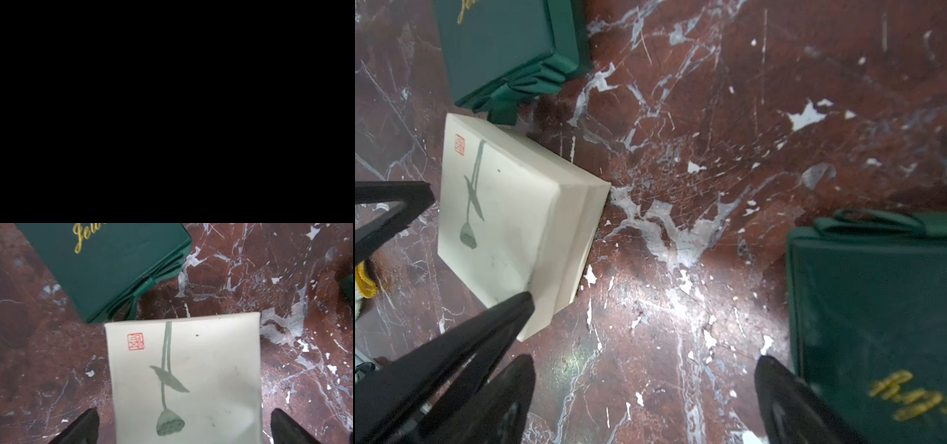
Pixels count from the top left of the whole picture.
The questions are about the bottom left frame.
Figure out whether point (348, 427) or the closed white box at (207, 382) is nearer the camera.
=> closed white box at (207, 382)
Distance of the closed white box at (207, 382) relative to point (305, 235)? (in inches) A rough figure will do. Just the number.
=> 6
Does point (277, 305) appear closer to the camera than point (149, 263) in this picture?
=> No
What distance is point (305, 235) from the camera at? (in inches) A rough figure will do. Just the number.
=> 5
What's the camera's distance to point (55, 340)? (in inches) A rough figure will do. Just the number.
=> 6
